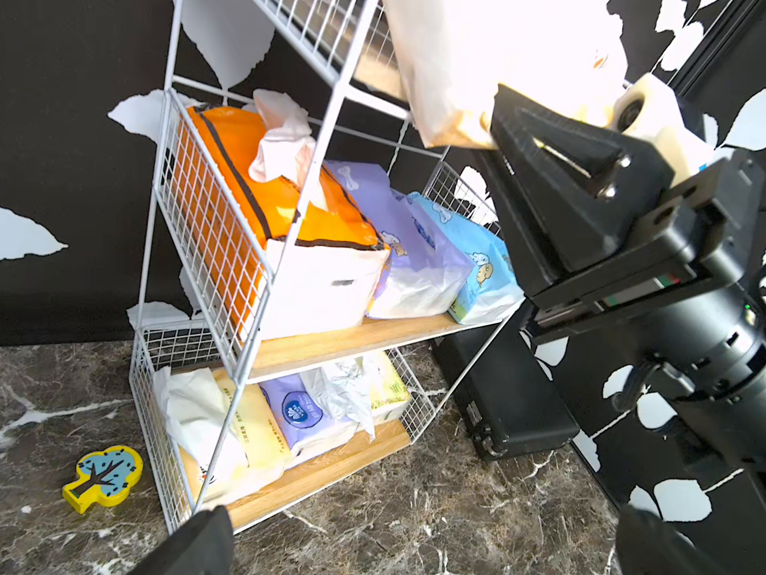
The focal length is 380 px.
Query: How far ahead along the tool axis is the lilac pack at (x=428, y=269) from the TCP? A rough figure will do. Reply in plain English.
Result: Close to 22 cm.
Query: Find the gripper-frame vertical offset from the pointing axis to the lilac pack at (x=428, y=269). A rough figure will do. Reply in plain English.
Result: Shift 2 cm down.
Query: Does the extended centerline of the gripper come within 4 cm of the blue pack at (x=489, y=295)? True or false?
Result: false
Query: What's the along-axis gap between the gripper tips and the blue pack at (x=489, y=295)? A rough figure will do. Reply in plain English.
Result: The blue pack at (x=489, y=295) is 27 cm ahead.
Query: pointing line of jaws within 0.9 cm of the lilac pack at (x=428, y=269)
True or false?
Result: false
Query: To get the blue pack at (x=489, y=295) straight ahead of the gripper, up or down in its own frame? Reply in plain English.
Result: You'd move down.
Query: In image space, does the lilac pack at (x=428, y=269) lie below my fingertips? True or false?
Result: False.
